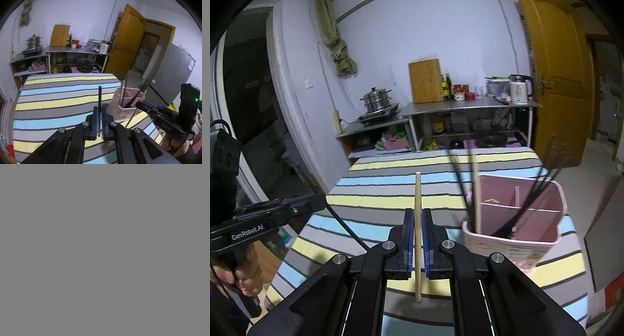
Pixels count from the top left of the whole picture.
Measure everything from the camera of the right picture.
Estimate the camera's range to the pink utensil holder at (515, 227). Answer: 184 millimeters
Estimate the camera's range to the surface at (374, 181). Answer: 548 millimeters
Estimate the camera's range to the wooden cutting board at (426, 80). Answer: 1346 millimeters
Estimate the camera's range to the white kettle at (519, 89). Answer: 876 millimeters
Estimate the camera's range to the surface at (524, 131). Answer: 1200 millimeters
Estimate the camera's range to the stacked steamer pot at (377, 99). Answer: 1289 millimeters
